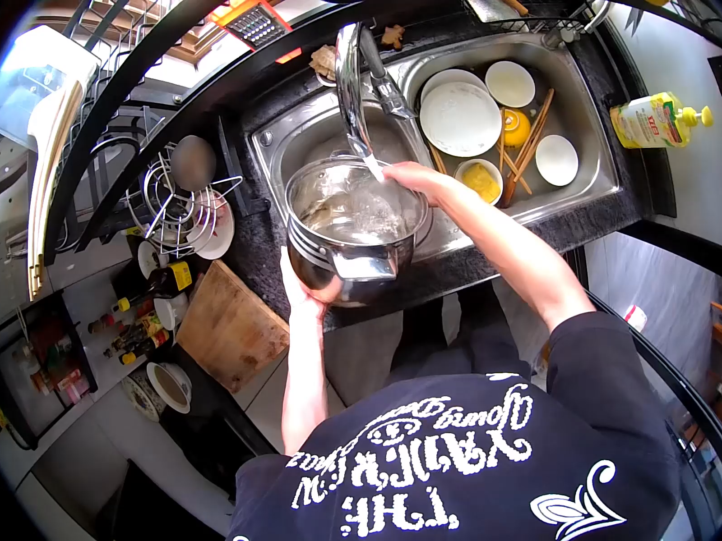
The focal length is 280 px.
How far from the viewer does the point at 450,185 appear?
37.2 cm

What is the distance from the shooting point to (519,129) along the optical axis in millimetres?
546

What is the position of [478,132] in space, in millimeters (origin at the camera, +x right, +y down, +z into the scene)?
(284, -343, 584)

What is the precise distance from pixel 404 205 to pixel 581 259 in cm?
133.0

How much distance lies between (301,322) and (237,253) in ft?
1.002

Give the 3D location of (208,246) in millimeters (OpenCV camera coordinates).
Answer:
(-399, -62, 648)

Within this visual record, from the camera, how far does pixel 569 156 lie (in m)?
0.514

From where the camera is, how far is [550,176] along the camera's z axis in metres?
0.538

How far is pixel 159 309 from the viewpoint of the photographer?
67.9 centimetres

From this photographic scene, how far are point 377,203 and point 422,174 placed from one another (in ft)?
0.500

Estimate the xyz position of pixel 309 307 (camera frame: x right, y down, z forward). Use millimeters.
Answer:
(-92, 65, 490)

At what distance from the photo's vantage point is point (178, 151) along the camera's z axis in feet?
1.672

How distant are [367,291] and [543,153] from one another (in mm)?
545

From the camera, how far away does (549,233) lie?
0.488 meters

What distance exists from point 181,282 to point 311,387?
49.6cm

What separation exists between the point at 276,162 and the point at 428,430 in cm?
60.4

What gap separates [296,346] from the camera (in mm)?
470

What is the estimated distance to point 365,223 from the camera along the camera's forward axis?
0.558m
